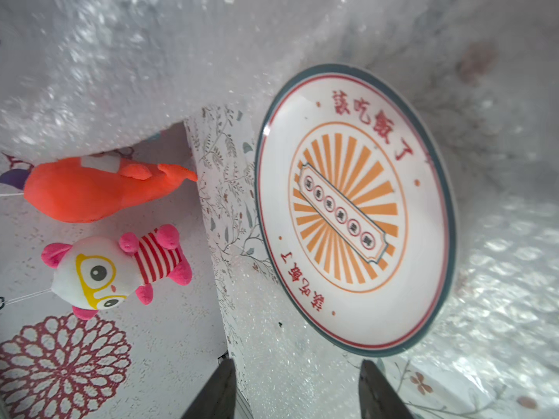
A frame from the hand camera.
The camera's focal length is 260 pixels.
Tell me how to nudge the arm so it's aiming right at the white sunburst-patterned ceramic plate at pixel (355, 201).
3.8 cm to the right, then 2.6 cm up.

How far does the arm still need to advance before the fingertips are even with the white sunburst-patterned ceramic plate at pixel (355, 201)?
Approximately 10.0 cm.

